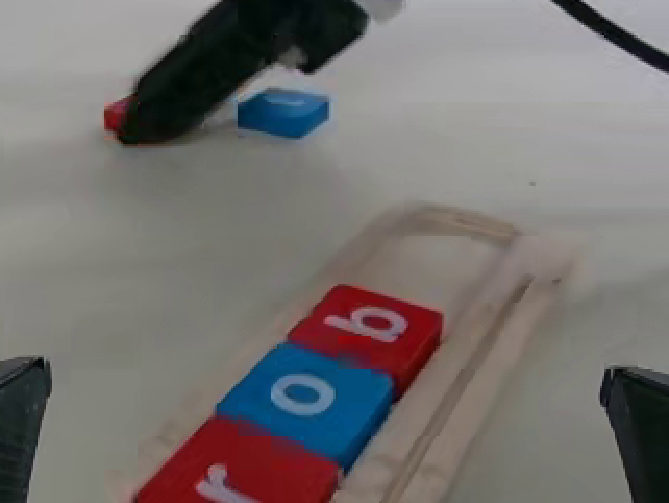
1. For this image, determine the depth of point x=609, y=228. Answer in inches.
12.0 inches.
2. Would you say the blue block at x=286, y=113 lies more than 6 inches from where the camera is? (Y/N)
Y.
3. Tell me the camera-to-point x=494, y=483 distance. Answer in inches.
7.4 inches.
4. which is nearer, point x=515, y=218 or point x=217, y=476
Point x=217, y=476.
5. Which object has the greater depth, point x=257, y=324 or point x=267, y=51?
Point x=267, y=51.
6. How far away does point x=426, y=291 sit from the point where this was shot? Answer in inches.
10.1 inches.
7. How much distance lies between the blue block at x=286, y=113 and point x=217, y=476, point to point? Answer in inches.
8.7 inches.
